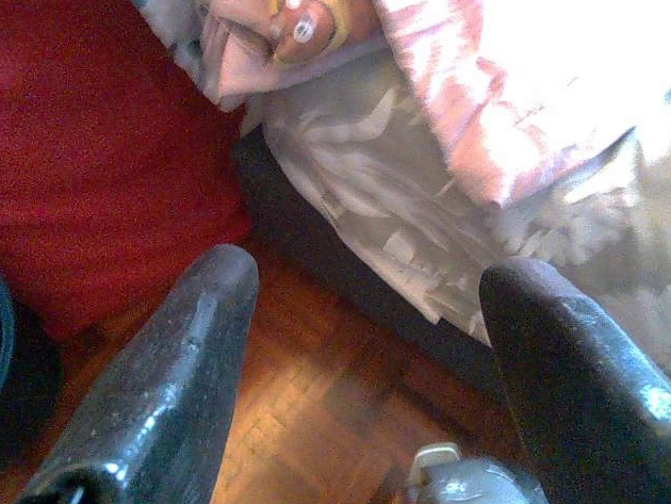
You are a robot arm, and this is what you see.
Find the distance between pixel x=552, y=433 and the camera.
73 millimetres.

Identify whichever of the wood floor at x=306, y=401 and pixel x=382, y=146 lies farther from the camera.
The wood floor at x=306, y=401.

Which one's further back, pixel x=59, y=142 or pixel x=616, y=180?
Pixel x=59, y=142.

